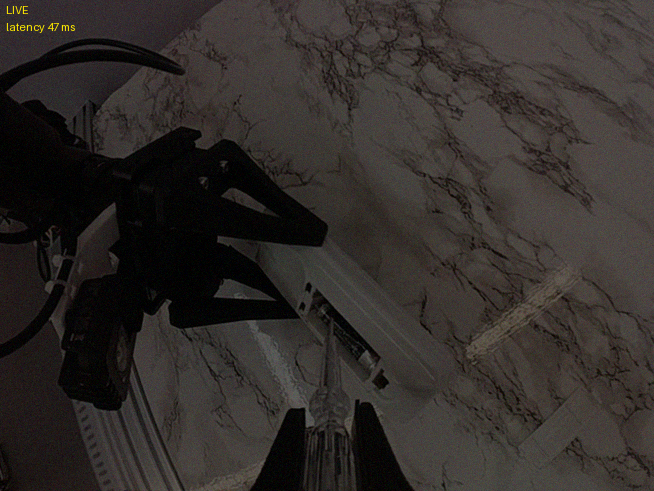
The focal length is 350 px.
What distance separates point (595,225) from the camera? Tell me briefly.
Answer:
The depth at point (595,225) is 7.4 inches.
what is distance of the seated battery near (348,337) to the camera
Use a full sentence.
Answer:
The range from the camera to the seated battery near (348,337) is 6.3 inches.
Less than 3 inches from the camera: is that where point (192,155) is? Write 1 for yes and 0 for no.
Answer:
0
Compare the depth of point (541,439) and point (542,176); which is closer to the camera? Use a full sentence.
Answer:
Of point (541,439) and point (542,176), the lower depth value goes to point (541,439).
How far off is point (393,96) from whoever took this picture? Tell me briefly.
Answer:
The depth at point (393,96) is 10.9 inches.
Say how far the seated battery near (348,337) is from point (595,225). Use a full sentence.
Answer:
The distance of the seated battery near (348,337) from point (595,225) is about 7.3 inches.
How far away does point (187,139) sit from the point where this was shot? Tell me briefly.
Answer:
The z-distance from the camera to point (187,139) is 6.9 inches.
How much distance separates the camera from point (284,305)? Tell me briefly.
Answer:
The distance between the lens and point (284,305) is 7.8 inches.
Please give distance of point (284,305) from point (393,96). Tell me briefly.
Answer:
From point (284,305) to point (393,96) it is 7.7 inches.
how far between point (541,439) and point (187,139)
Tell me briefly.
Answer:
Point (541,439) and point (187,139) are 10.7 inches apart.
